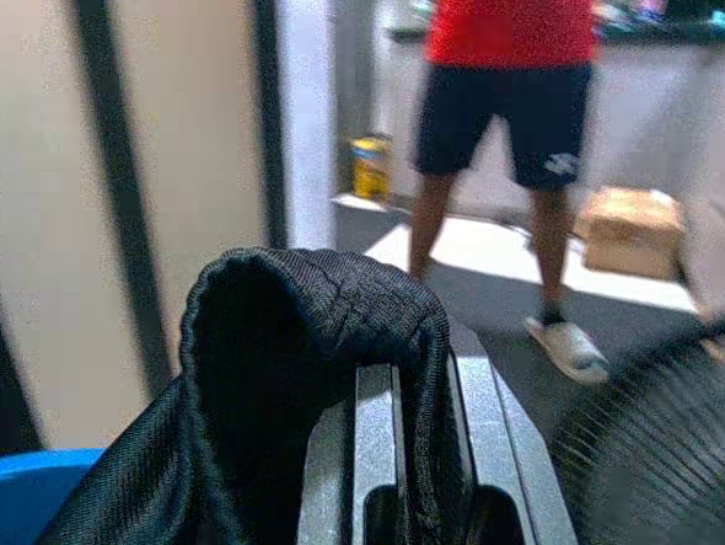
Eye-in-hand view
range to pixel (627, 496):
0.308 meters
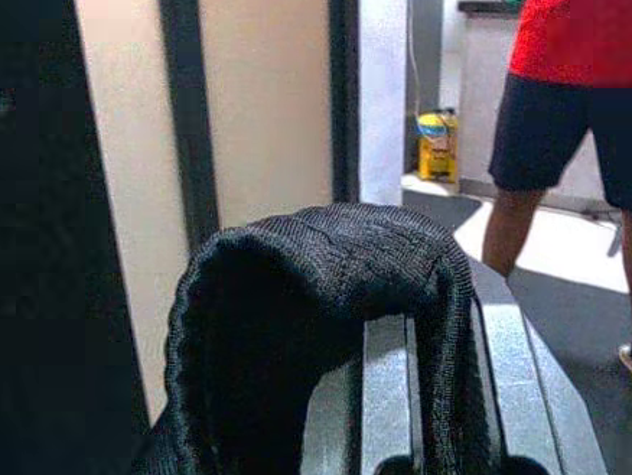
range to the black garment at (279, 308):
0.089 meters
